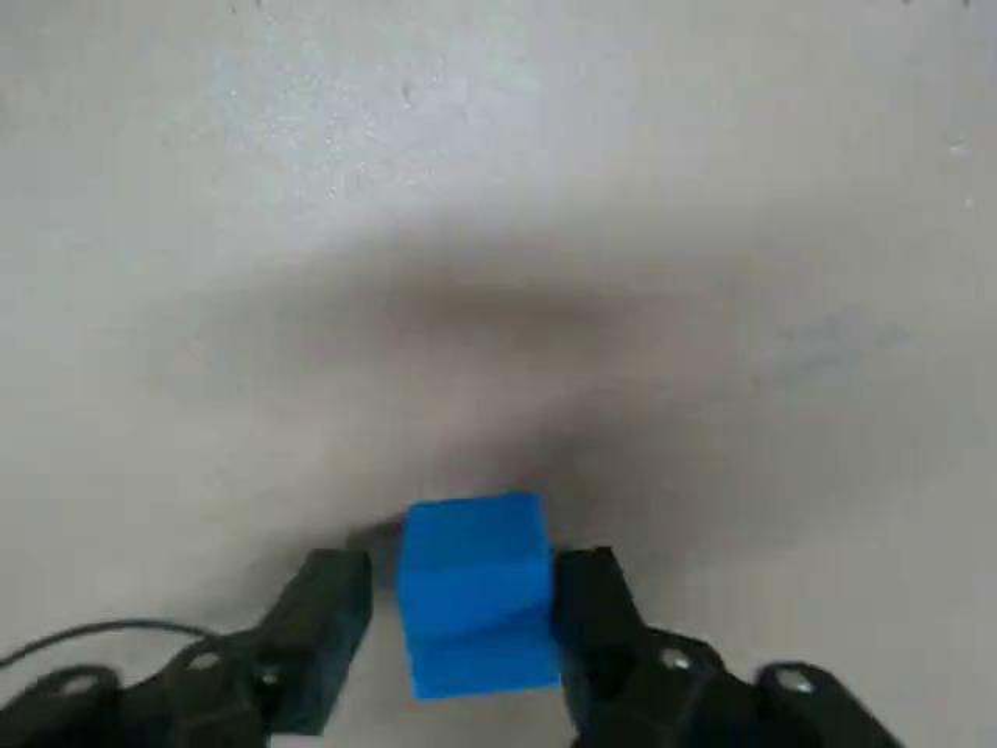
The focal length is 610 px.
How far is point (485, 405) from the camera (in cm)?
15.6
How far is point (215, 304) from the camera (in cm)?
14.5
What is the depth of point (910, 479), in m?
0.169
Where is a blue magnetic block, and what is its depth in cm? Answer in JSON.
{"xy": [475, 553], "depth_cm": 13.5}
